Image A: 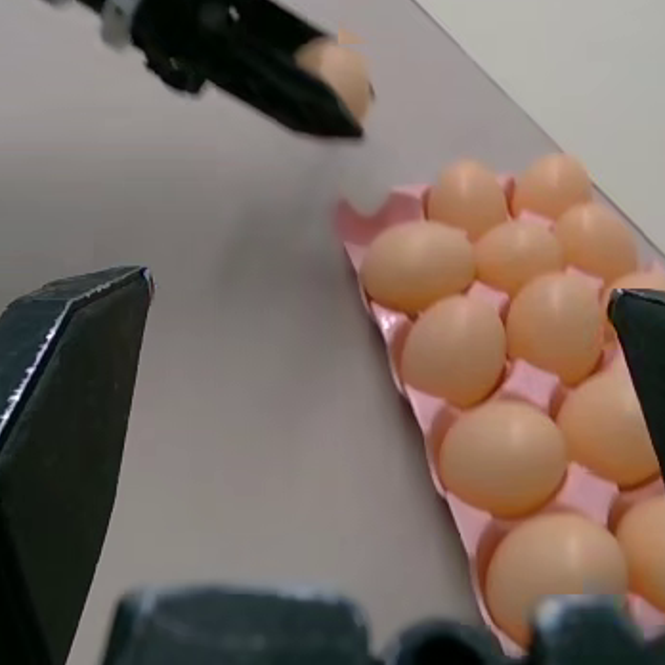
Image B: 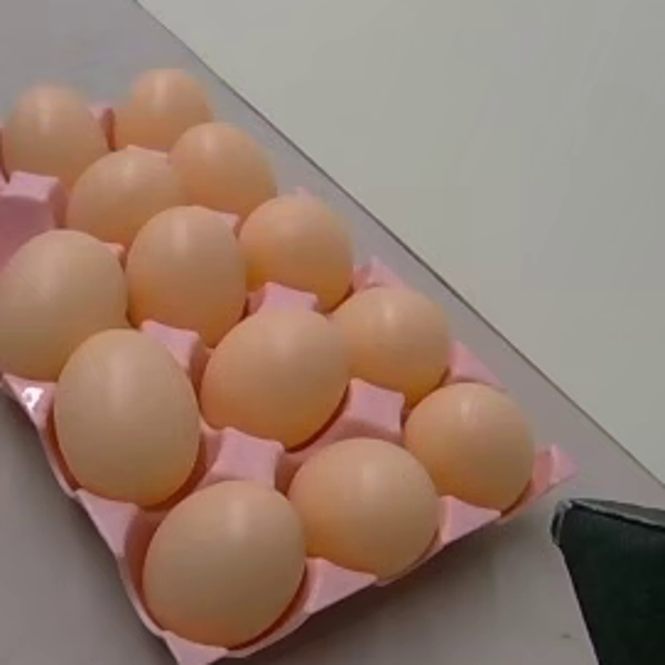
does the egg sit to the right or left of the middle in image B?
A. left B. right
A

